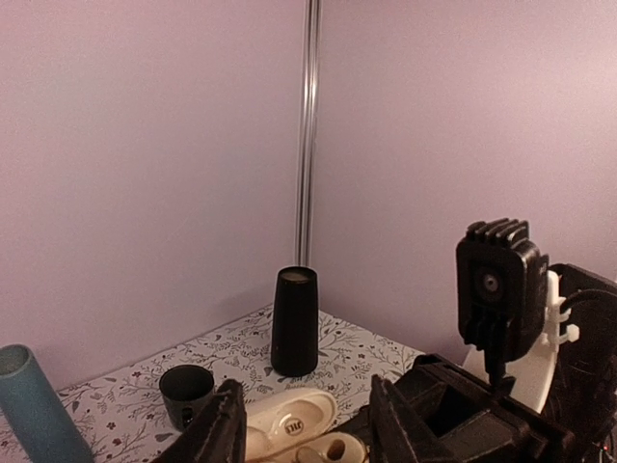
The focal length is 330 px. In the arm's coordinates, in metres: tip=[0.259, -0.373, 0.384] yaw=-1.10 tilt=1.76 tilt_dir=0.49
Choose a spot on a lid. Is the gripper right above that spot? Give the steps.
Lid: at (292, 417)
Going straight down, the gripper lands at: (301, 445)
Gap right in the image ≈ -0.003 m
Gap up in the image ≈ 0.007 m
Image right, in the arm's axes = (cos(yaw), sin(yaw)) = (cos(-1.10), sin(-1.10)) = (0.454, -0.891)
Image up, in the arm's axes = (-sin(yaw), cos(yaw)) = (0.891, 0.454)
Move = gap right × image right + gap up × image up = -0.003 × (0.454, -0.891) + 0.007 × (0.891, 0.454) = (0.005, 0.006) m
Target = tip + move = (0.259, -0.373) + (0.005, 0.006) = (0.264, -0.367) m
Length of the move = √(0.005² + 0.006²) = 0.008 m
Lined up (within 0.02 m)? 0.008 < 0.02, so yes
